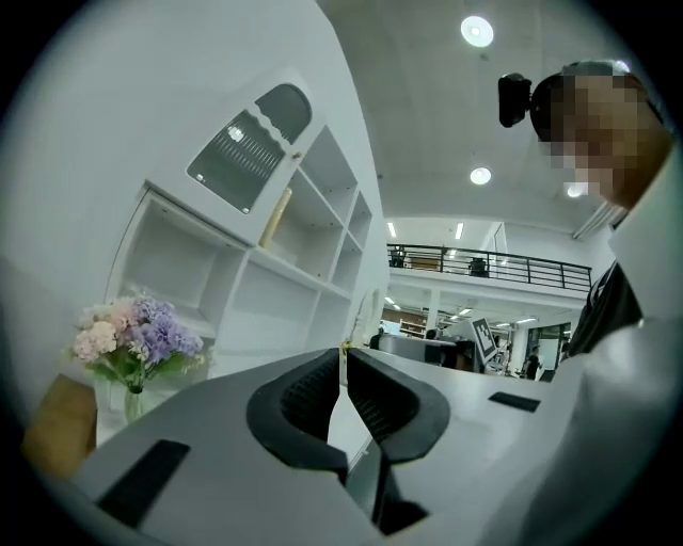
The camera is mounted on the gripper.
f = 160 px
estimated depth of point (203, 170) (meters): 0.27
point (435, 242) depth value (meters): 5.93
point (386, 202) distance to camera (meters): 5.34
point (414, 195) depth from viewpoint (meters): 4.83
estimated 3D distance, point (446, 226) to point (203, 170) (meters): 6.54
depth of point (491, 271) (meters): 3.58
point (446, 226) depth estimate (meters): 5.14
